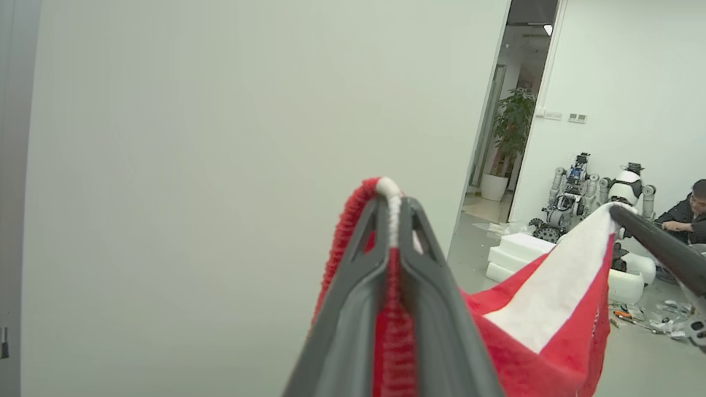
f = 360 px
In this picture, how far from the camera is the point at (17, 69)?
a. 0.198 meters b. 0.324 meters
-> b. 0.324 meters
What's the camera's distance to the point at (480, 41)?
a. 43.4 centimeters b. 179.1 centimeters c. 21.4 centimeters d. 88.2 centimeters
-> d. 88.2 centimeters
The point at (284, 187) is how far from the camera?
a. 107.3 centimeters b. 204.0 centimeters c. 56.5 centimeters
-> c. 56.5 centimeters
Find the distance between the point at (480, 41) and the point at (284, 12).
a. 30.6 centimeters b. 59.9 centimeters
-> b. 59.9 centimeters
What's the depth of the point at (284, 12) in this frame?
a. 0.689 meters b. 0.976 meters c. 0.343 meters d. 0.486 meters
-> d. 0.486 meters
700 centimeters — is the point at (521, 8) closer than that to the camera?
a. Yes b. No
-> a. Yes
